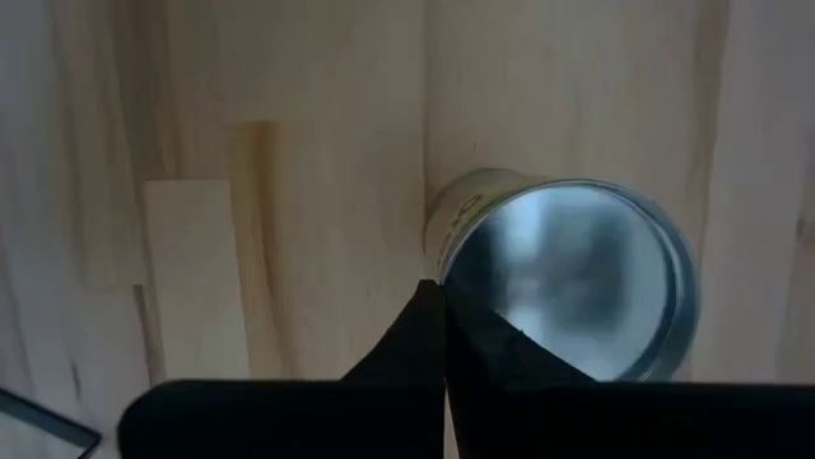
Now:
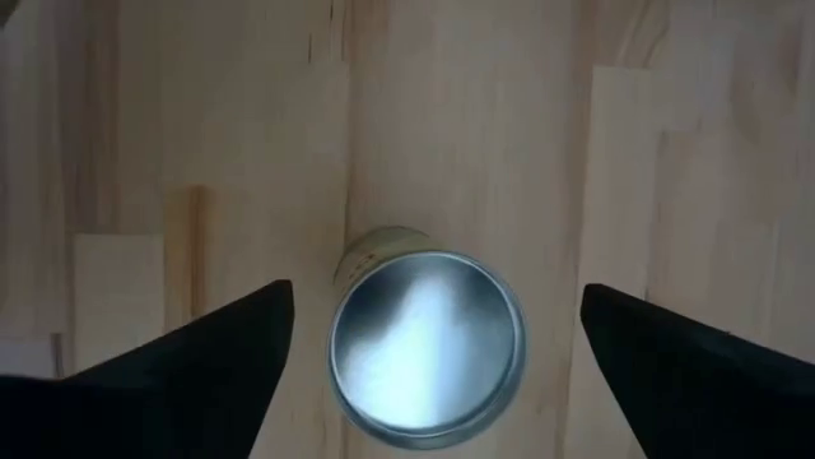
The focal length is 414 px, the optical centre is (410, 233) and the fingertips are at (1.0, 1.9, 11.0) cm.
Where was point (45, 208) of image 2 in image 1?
[112, 155]
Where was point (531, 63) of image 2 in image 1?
out of view
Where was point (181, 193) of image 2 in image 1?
[243, 128]
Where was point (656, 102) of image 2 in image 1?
out of view
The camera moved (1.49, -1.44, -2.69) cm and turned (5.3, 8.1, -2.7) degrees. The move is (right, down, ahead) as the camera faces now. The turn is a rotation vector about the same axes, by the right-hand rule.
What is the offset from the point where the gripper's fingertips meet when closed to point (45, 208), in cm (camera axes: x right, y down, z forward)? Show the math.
Match in image 1: (112, 155)
Lens distortion: small
Without the rotation = (112, 155) rotated by (-5.3, -8.1, 2.7) degrees = (22, 170)
Shift in y = 170 - 208 = -38 px
Pixels from centre = 170 - 233 = -63 px
Depth = (focal length · move down - pixels from centre · move ahead) / shift = (414 · (-1.44) - (-63) · (-2.69)) / (-38) = (-596.16 - 169.47) / (-38) = -765.63 / (-38) = 20.1 cm
Right of the camera ≈ -18.0 cm
Down from the camera ≈ -1.3 cm
From the fingertips = (right, down, depth) - fingertips = (-18.0, -1.3, 20.1) - (1.0, 1.9, 11.0) = (-19.0, -3.2, 9.1) cm
Would closing now pinch that exact spot? no
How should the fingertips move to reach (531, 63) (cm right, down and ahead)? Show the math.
Match in image 1: out of view, so can't triangulate
Depth by eye ≈ 22.9 cm
Right of the camera = (x - centre x) · depth / focal length = (531 - 410) · 22.9 / 414 = 6.7 cm
Down from the camera = (y - centre y) · depth / focal length = (63 - 233) · 22.9 / 414 = -9.4 cm
From the fingertips = (right, down, depth) - fingertips = (6.7, -9.4, 22.9) - (1.0, 1.9, 11.0) = (5.7, -11.3, 11.9) cm
Would closing now pinch that exact spot? no
